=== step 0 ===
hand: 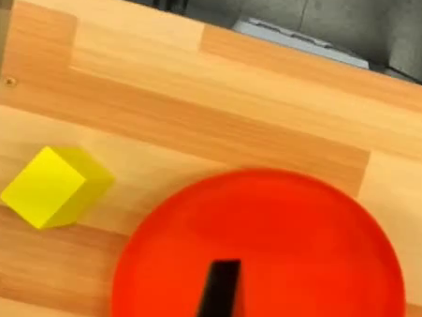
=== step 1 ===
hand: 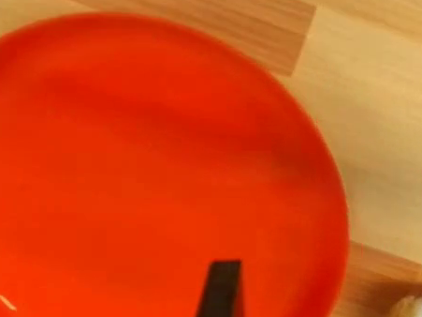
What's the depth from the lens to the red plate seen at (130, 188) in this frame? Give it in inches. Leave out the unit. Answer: 12.4
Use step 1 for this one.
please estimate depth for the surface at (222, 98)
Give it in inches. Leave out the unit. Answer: 11.6
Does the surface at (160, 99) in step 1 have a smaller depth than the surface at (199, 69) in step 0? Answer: Yes.
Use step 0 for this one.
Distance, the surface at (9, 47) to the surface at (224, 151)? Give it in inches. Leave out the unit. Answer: 5.3
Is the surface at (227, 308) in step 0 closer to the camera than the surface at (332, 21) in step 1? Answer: Yes.
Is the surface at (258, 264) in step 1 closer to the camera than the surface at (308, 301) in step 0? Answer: Yes.
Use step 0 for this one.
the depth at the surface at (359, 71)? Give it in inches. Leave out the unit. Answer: 16.0
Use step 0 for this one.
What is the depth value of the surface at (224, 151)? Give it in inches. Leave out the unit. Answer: 16.7
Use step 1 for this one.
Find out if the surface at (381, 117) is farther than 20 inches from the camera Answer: No.
